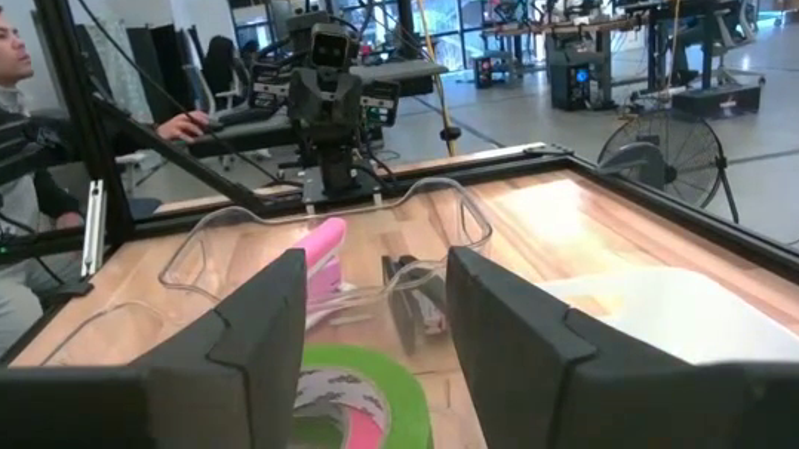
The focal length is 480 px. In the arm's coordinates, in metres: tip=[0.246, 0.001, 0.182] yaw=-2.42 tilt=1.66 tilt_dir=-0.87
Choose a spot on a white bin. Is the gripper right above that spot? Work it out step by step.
White bin: at (676, 313)
Going straight down, the gripper lands: below the image
Offset right in the image: about 0.189 m
Offset up in the image: about 0.173 m
Image right, in the arm's axes = (cos(yaw), sin(yaw)) = (cos(-2.42), sin(-2.42)) = (-0.751, -0.661)
Image up, in the arm's axes = (-sin(yaw), cos(yaw)) = (0.661, -0.751)
Move = offset right * image right + offset up * image up = 0.189 * (-0.751, -0.661) + 0.173 * (0.661, -0.751) = (-0.028, -0.255) m
Target = tip + move = (0.246, 0.001) + (-0.028, -0.255) = (0.218, -0.254) m
Length of the move = sqrt((-0.028)^2 + (-0.255)^2) = 0.257 m
Lined up (within 0.02 m)? 0.257 >= 0.02, so no
